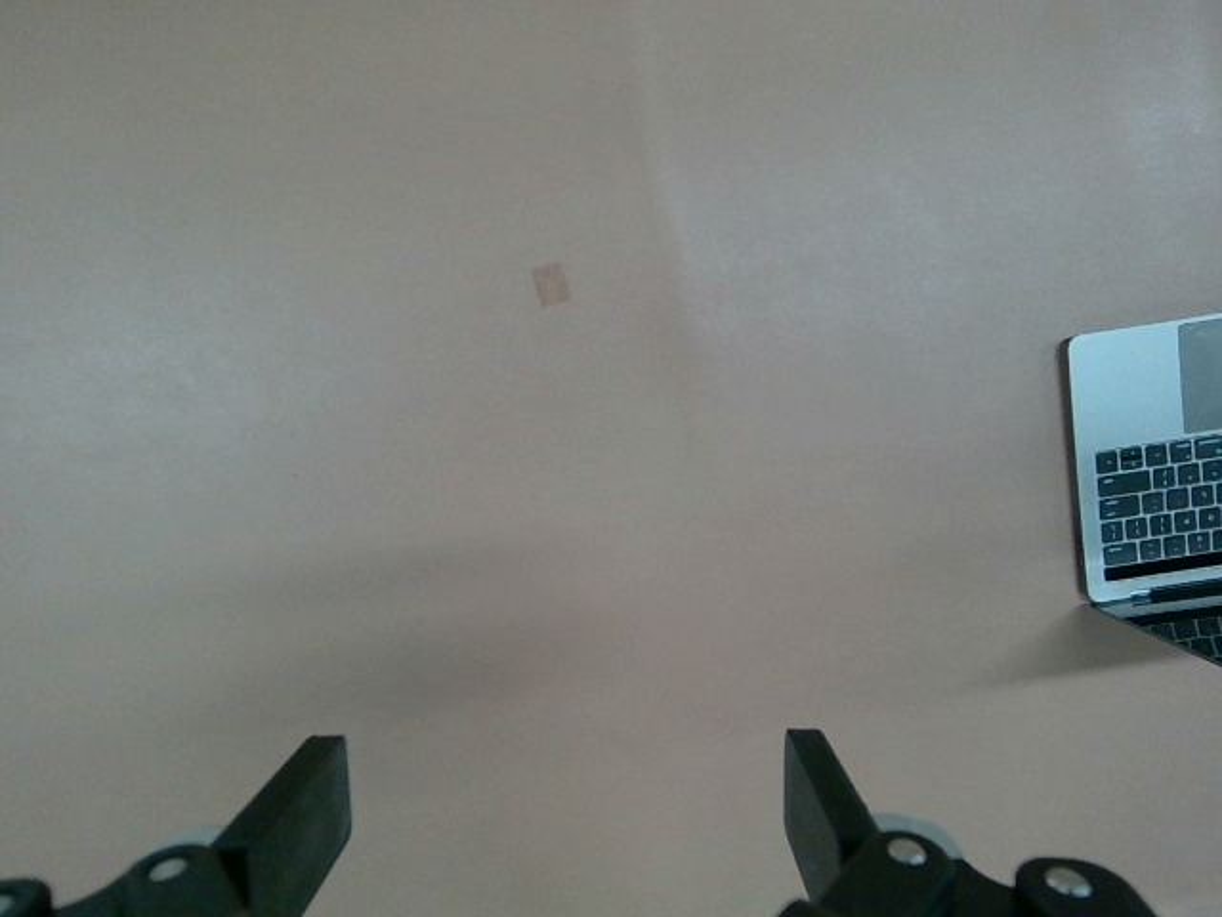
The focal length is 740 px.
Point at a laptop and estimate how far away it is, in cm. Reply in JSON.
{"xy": [1142, 383], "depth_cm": 55.8}
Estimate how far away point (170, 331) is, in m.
0.57
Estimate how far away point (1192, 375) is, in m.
0.56
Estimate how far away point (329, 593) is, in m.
0.59
